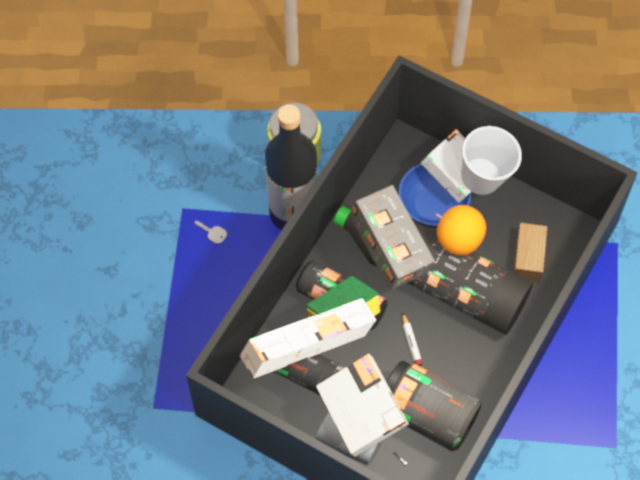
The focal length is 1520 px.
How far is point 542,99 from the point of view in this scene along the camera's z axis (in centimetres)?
347.0

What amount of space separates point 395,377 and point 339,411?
0.100 meters

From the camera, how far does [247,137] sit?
244.5 cm

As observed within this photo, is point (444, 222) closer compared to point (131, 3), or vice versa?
point (444, 222)

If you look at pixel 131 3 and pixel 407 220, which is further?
pixel 131 3

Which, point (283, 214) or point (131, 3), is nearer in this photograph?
point (283, 214)

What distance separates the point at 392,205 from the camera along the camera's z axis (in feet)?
7.277

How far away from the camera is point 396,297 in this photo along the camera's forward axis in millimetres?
2320

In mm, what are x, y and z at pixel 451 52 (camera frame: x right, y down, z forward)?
(305, -435, 3526)

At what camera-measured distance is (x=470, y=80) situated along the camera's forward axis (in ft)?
11.459

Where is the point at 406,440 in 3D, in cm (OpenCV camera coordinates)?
(12.6, 29.3, 222.2)

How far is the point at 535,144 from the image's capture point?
2290 mm

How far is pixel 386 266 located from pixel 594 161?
13.62 inches

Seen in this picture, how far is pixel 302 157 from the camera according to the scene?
2.187 m

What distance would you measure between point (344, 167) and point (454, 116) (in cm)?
19.8

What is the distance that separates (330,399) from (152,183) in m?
0.496

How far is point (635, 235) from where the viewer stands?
2.367 m
